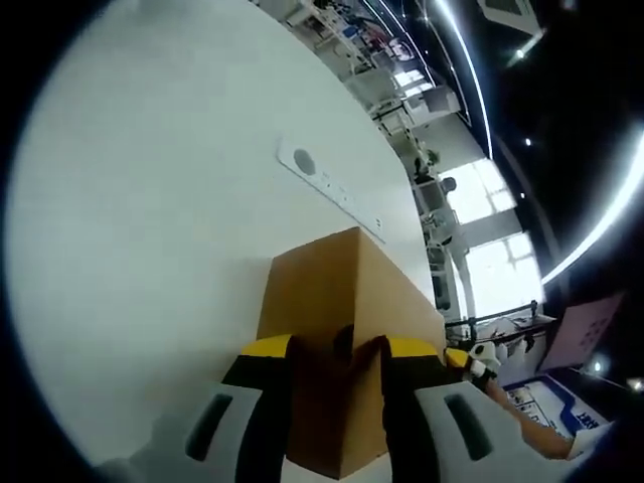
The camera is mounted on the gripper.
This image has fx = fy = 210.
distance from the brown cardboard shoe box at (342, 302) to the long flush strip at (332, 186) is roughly 10 inches
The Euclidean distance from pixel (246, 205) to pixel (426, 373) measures 7 inches.
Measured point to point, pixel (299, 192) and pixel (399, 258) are 13 inches apart.
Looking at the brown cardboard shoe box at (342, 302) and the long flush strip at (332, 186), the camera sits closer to the brown cardboard shoe box.
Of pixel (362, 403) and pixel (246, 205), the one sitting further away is pixel (246, 205).
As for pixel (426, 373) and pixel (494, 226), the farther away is pixel (494, 226).
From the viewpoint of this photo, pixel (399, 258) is 20 inches away.
